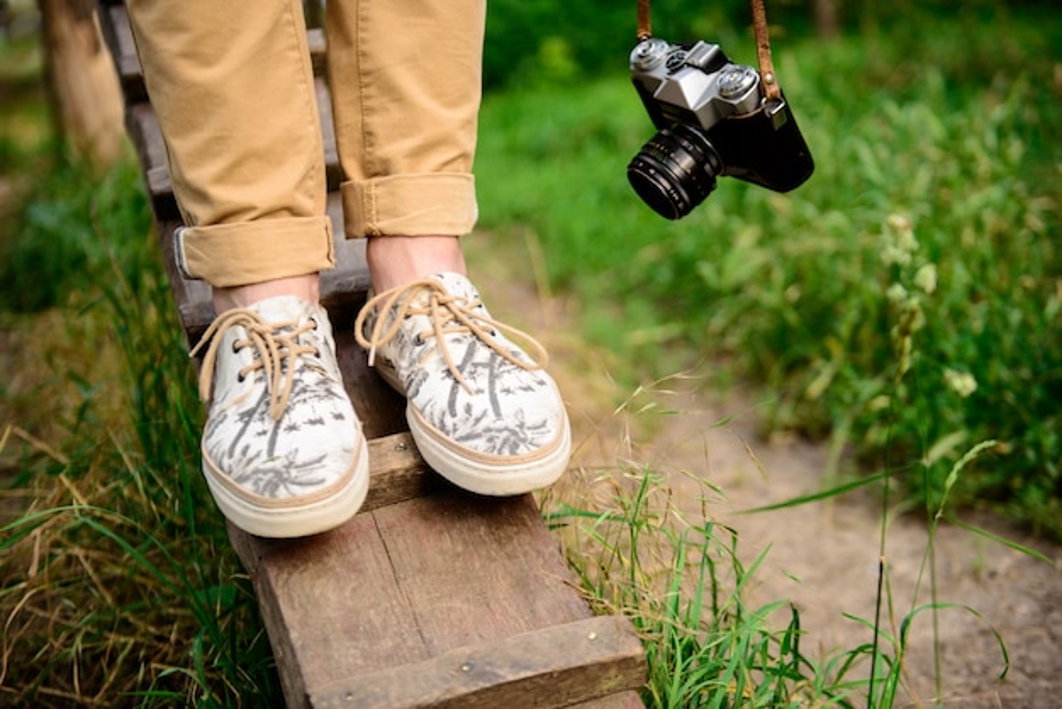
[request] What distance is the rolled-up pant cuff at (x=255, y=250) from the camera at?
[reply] Estimated at 108.3 cm.
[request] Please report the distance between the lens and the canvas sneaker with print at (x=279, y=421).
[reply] That's 104.1 cm.
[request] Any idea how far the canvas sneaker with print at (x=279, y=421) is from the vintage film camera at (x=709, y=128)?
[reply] approx 37.7 cm
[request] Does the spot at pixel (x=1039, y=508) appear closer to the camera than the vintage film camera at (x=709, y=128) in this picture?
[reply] no
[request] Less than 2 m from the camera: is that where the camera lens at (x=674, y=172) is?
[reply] yes
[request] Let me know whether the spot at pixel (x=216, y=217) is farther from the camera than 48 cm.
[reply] yes
